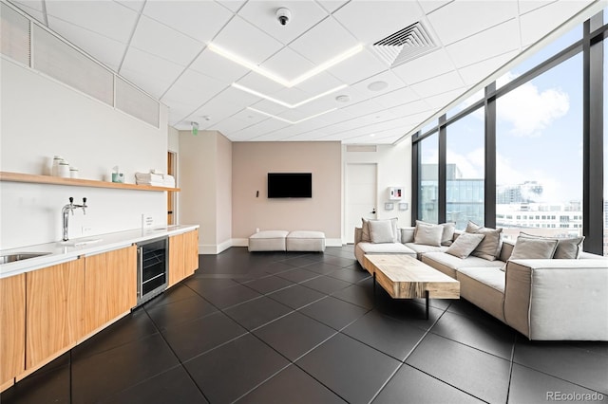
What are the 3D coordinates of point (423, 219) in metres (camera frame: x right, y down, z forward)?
(3.29, 0.49, 5.88)

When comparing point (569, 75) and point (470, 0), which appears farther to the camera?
point (569, 75)

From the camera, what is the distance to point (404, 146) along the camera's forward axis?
6.38 m

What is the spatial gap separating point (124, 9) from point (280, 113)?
249 centimetres

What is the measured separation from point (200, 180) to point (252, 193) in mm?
1464

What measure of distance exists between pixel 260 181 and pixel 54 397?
5112mm

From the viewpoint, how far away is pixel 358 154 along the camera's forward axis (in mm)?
6477

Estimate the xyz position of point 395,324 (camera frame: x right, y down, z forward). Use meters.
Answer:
(0.93, 1.24, 2.15)

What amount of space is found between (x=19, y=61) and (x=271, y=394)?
11.2 ft

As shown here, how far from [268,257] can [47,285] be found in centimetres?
353

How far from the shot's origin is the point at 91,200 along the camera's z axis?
2.46 meters

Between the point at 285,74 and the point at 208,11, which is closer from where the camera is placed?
the point at 208,11

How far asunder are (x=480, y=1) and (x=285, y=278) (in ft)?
12.7

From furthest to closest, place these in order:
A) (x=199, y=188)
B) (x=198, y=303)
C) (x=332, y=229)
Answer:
(x=332, y=229) → (x=199, y=188) → (x=198, y=303)

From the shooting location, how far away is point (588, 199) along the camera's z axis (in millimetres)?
2326

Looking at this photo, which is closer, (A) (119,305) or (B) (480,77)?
(A) (119,305)

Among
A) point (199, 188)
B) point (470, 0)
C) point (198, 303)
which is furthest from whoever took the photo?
point (199, 188)

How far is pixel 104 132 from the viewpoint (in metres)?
2.64

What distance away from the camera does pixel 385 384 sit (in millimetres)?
1428

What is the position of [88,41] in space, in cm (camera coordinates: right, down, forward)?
(-227, -170, 224)

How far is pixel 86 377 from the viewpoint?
1503mm

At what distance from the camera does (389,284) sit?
2.35 meters

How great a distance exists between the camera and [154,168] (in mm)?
3426
